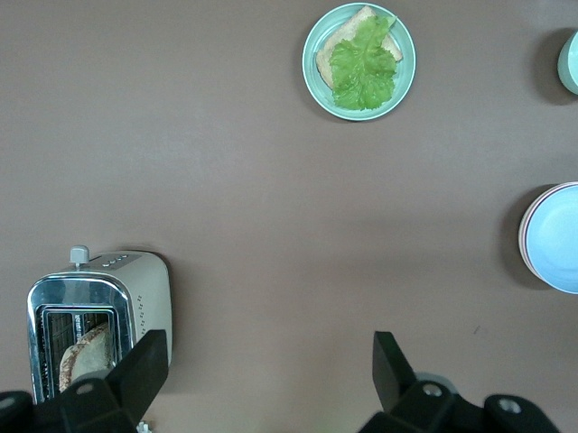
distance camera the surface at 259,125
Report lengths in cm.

63.9 centimetres.

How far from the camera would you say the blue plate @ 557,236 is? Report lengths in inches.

25.6 inches.

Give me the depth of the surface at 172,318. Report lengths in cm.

68.2 centimetres.

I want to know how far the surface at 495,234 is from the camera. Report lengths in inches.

26.2 inches.

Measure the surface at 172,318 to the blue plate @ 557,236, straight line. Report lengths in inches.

29.5 inches.

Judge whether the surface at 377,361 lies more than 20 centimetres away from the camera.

No.

